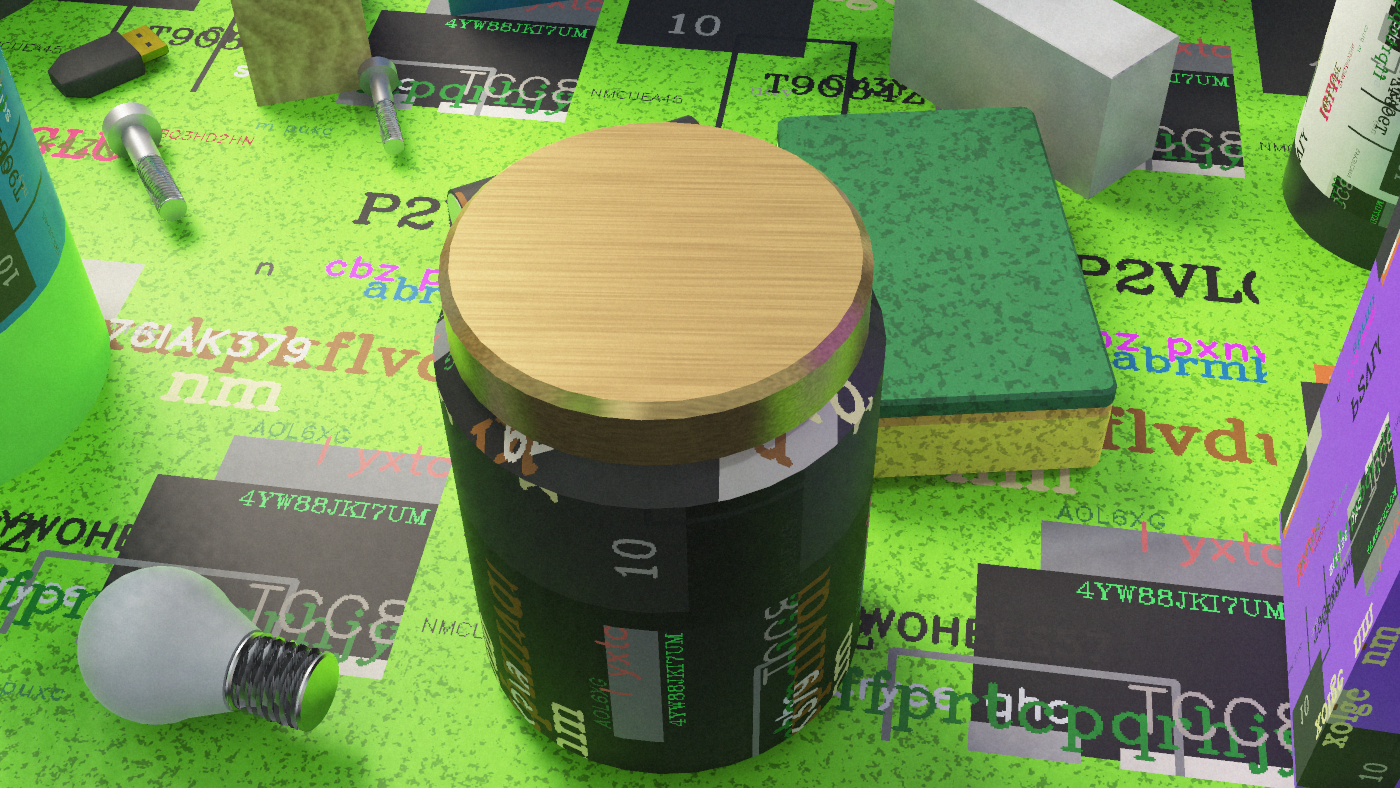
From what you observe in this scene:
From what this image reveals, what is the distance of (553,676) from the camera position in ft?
1.054

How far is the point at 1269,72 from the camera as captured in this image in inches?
19.74

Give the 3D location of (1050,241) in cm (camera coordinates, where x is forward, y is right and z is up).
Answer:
(41.0, 8.6, 3.7)

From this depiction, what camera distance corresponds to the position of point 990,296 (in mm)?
397

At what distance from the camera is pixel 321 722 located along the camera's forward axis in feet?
1.155

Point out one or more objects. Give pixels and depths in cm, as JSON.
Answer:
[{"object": "bulb", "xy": [195, 656], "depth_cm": 33.3}, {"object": "jar", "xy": [663, 438], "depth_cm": 26.7}]

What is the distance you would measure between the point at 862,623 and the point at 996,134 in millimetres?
144

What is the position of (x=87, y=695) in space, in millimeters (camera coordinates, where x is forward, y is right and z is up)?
(358, -130, -64)

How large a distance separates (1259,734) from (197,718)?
22.1cm

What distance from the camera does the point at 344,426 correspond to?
16.11 inches

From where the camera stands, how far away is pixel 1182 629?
0.365 metres

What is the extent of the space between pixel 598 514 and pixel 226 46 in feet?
0.987

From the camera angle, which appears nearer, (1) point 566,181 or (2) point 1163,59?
(1) point 566,181

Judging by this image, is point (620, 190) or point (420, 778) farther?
point (420, 778)

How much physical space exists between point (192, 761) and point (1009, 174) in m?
0.240

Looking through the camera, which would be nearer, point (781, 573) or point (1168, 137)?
point (781, 573)

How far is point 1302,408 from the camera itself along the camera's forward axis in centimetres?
40.9

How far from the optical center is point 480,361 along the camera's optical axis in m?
0.273
